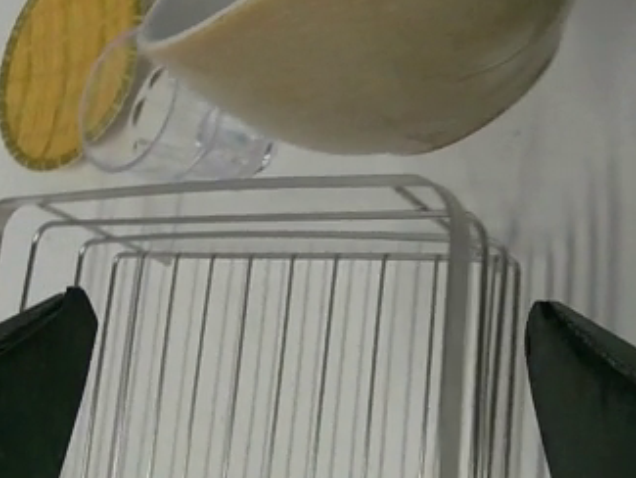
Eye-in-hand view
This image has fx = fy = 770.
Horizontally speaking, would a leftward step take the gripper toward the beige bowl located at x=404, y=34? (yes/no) no
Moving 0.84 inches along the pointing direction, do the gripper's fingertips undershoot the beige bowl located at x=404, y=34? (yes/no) yes
